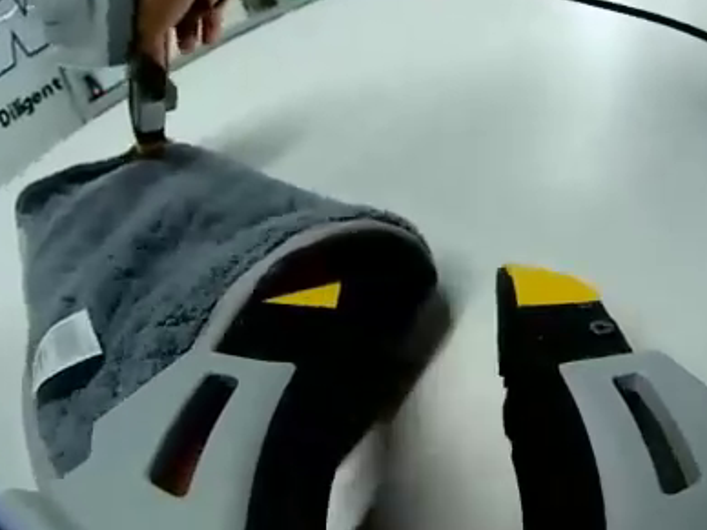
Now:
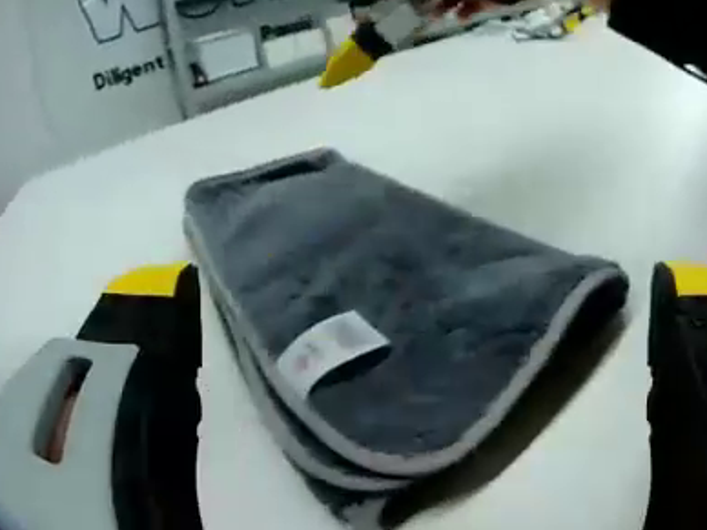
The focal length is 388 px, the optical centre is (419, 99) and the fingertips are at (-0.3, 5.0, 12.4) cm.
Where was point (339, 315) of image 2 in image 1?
[69, 318]
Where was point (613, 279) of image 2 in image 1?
[362, 233]
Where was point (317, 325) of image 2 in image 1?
[50, 330]
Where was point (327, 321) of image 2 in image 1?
[57, 325]
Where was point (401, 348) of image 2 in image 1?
[111, 357]
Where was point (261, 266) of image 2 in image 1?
[52, 269]
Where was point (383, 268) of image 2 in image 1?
[131, 255]
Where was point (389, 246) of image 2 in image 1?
[151, 227]
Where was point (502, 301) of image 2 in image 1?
[212, 275]
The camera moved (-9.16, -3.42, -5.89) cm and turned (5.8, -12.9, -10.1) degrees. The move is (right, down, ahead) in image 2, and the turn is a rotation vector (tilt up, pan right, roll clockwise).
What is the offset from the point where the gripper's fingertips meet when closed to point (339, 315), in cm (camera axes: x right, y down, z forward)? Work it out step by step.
Match in image 1: (69, 318)
Lens distortion: too large to triangulate
Depth ≈ 16.5 cm
Right of the camera ≈ -3.9 cm
Down from the camera ≈ 10.5 cm
Offset = (right, down, depth) - fingertips = (-3.9, 10.5, 16.5) - (-0.3, 5.0, 12.4) = (-3.6, 5.5, 4.1) cm
If I closed now, would that point be between the fingertips? no
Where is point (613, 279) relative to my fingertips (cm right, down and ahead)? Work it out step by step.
Match in image 1: (362, 233)
Lens distortion: too large to triangulate
Depth ≈ 15.7 cm
Right of the camera ≈ 9.4 cm
Down from the camera ≈ 8.8 cm
Offset = (right, down, depth) - fingertips = (9.4, 8.8, 15.7) - (-0.3, 5.0, 12.4) = (9.7, 3.8, 3.3) cm
If I closed now, would that point be between the fingertips? no
